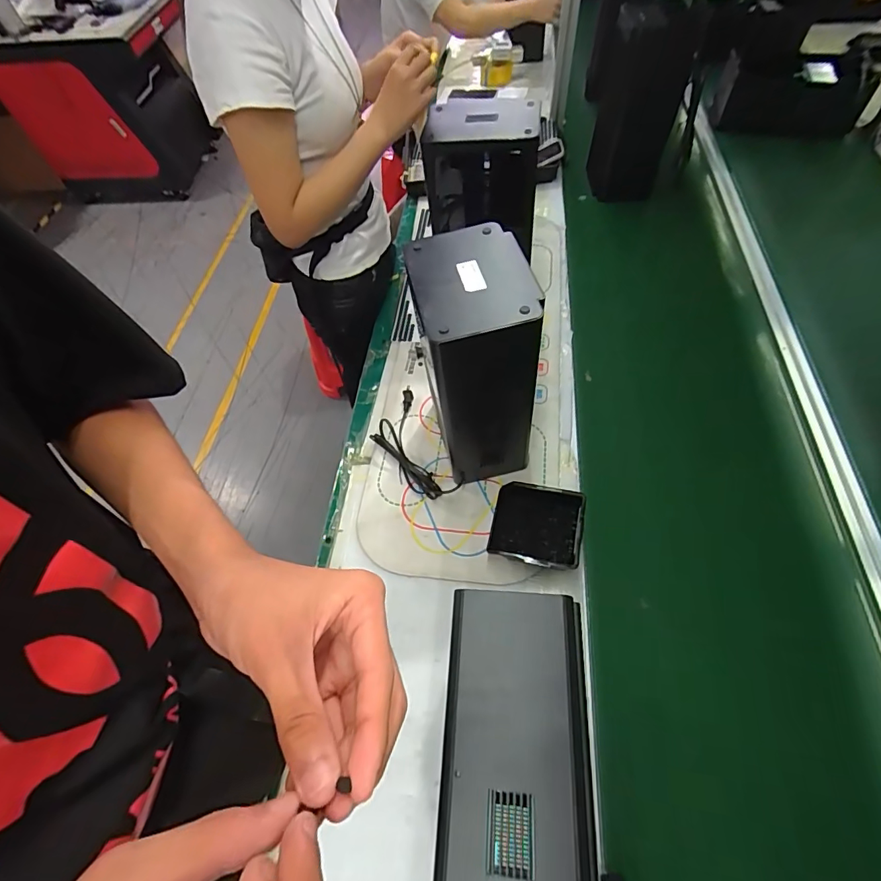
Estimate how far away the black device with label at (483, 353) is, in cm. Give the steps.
Edge pixels: (465, 227), (515, 472)
Real span ≈ 38.1 cm
Span in the image = sqrt((515 - 465)^2 + (472 - 227)^2) = 250 px
Focal length ≈ 460 px
Depth = focal length * real span / span in the image = 460 * 38.1 / 250 = 70.1 cm
